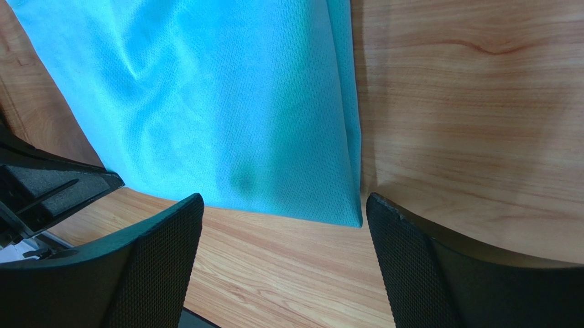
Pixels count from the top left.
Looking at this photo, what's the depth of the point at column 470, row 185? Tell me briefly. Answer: About 124 mm from the camera.
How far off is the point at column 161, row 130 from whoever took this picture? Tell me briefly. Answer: Roughly 197 mm.
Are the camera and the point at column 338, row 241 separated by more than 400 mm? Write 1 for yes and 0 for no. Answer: 0
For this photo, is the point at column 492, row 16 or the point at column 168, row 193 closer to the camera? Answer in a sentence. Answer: The point at column 492, row 16 is closer to the camera.
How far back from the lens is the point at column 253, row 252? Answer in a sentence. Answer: It's roughly 218 mm from the lens.
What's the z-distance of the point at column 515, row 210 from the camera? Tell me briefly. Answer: Around 119 mm.
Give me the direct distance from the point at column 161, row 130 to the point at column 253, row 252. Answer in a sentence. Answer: I get 109 mm.
